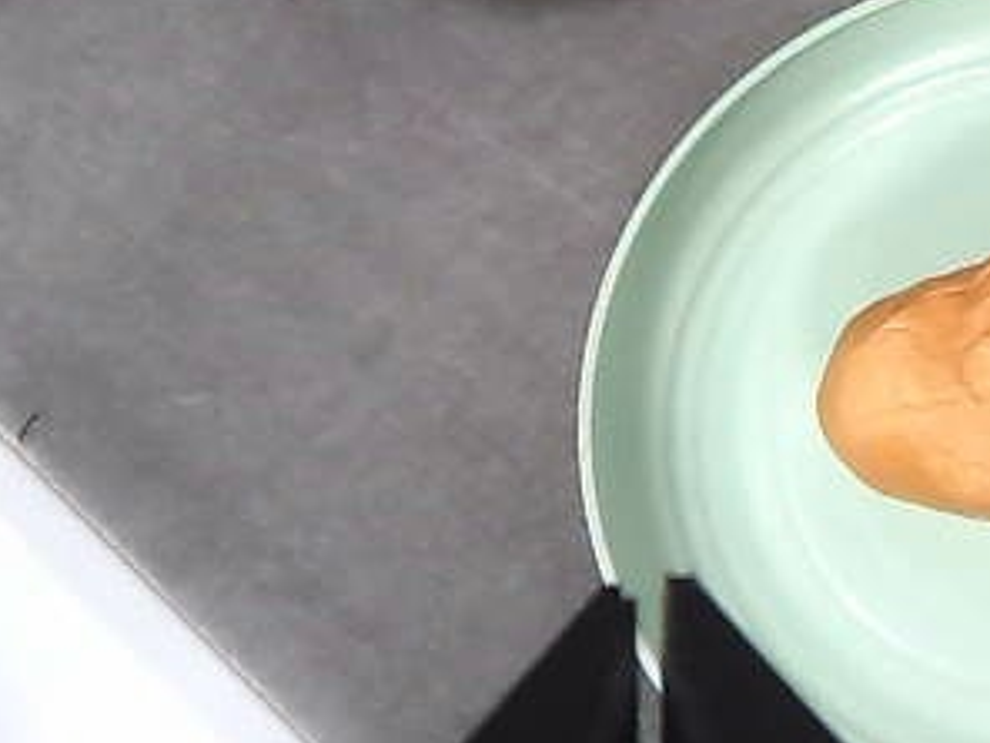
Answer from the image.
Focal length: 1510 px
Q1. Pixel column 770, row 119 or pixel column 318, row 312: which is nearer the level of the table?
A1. It's pixel column 318, row 312.

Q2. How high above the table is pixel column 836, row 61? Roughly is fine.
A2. It's 2 centimeters up.

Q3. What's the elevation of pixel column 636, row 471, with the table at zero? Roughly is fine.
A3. Its height is 2 centimeters.

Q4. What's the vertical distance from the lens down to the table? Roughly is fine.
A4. It's 34 centimeters up.

